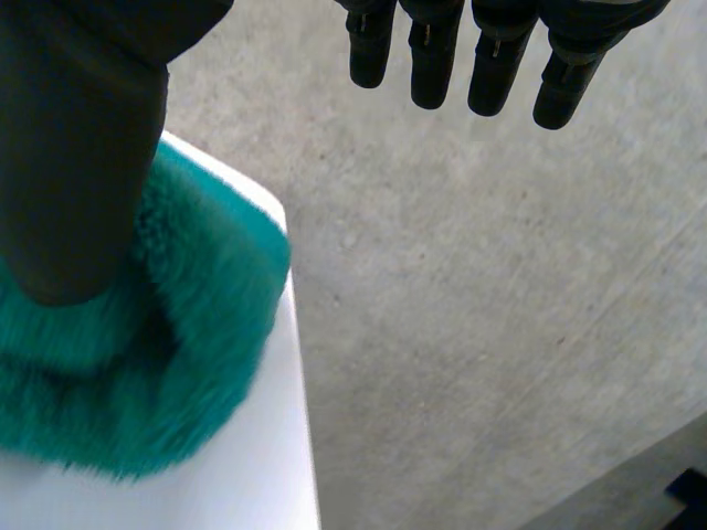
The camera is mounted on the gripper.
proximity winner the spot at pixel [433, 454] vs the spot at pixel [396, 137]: spot at pixel [396, 137]
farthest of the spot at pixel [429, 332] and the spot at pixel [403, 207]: spot at pixel [429, 332]
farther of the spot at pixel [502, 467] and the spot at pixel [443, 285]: spot at pixel [502, 467]
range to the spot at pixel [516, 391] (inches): 29.4
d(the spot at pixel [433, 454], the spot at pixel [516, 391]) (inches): 7.4
